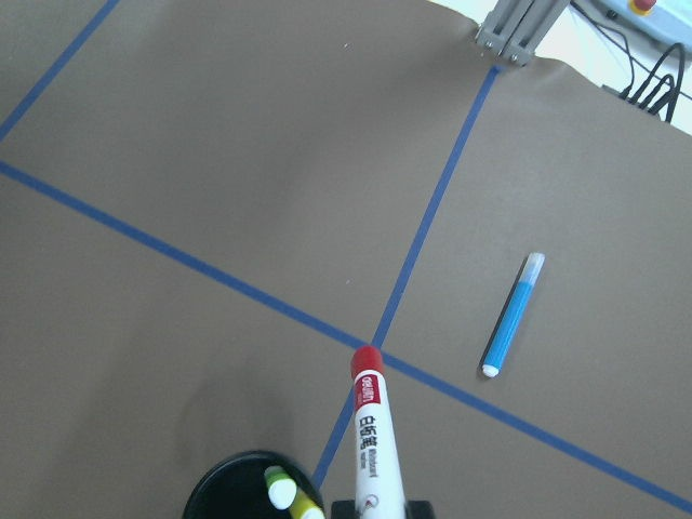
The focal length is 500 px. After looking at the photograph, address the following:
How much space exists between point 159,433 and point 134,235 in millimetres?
176

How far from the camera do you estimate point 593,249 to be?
0.529 meters

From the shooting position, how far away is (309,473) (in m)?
0.419

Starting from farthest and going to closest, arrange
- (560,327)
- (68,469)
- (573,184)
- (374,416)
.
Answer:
(573,184) > (560,327) > (68,469) > (374,416)

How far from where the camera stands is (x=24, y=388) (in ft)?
1.330

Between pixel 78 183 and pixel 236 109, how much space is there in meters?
0.167

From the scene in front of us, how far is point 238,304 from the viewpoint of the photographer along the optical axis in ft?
1.487

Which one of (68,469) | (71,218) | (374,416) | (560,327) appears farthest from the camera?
(560,327)

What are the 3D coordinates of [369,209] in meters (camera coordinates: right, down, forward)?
(0.023, -0.053, 0.503)

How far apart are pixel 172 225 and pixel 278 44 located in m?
0.235

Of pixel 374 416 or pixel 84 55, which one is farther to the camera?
pixel 84 55

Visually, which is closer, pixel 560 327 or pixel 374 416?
pixel 374 416

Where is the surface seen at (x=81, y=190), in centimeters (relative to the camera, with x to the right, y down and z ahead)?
(-24.4, -6.5, 46.3)

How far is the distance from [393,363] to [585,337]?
0.651 ft

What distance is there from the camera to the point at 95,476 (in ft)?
1.293

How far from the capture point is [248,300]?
1.494ft

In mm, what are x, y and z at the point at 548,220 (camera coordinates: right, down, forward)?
(215, -44, 531)

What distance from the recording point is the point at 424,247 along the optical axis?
49.9 cm

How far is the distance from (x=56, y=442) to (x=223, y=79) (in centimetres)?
37.1

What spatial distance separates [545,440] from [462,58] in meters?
0.418

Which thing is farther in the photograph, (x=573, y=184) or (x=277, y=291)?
(x=573, y=184)

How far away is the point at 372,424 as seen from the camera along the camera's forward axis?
7.44 inches

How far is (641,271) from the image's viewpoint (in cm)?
53.0
